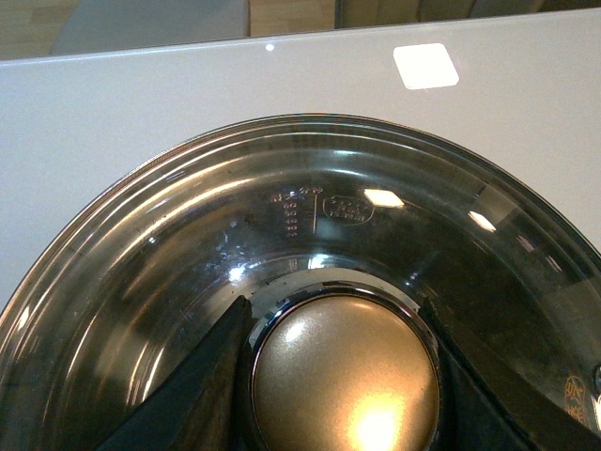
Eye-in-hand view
[INFO] farther from lens, the point at (55, 436) or the point at (339, 437): the point at (55, 436)
[INFO] viewer distance to the point at (188, 389): 66 millimetres
[INFO] the point at (574, 427) depth (from camera): 61 millimetres
[INFO] the point at (430, 372) distance to camera: 78 millimetres
[INFO] line length the point at (574, 427) to the point at (430, 372): 25 millimetres
[INFO] the point at (554, 325)-the point at (351, 56) closer to camera: the point at (554, 325)
